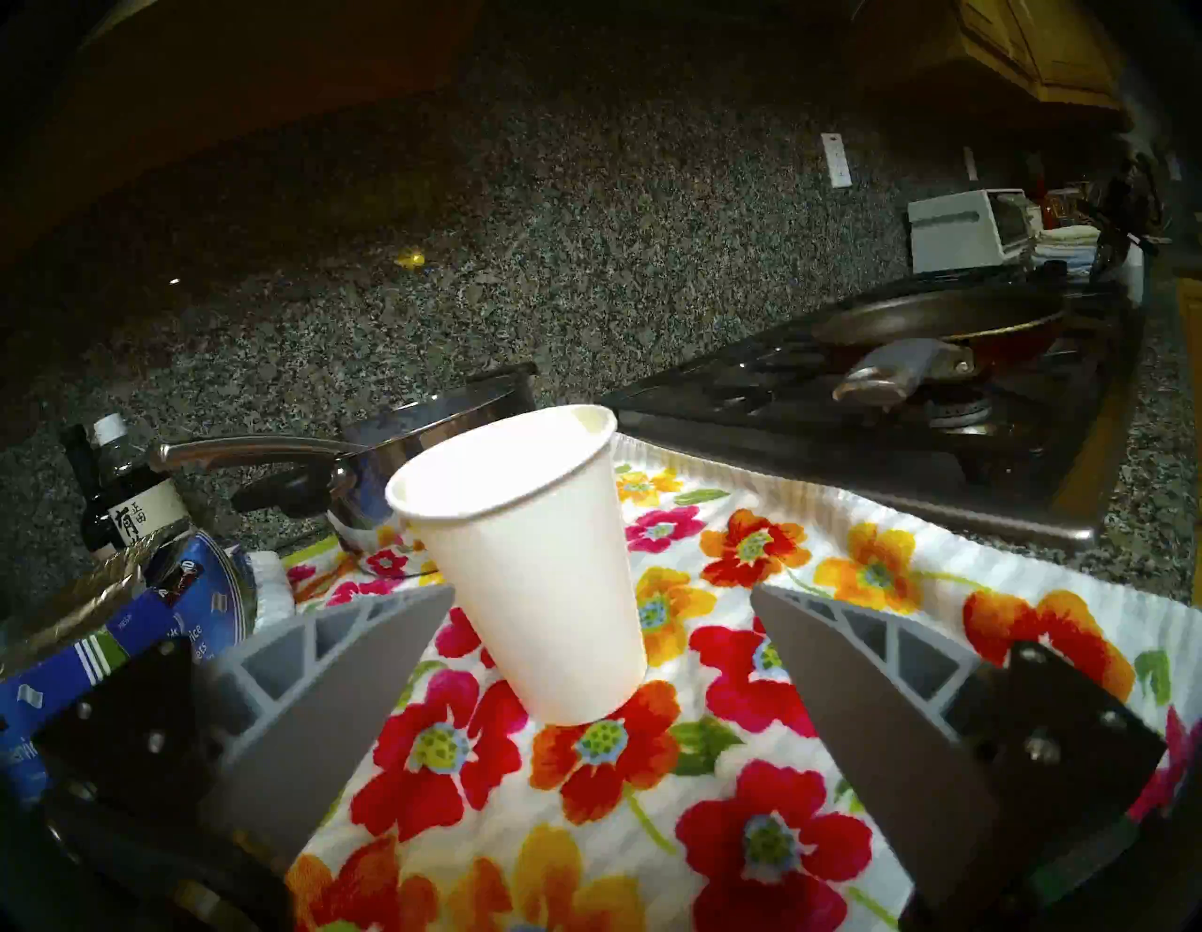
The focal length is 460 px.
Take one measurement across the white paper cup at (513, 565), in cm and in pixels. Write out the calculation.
Physical span ≈ 12.1 cm
Endpoints: (496, 422), (533, 717)
Span in pixels = √((533 - 496)² + (717 - 422)²) = 297 px
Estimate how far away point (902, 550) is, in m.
0.181
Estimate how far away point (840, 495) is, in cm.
23.0
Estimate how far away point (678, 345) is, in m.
0.720
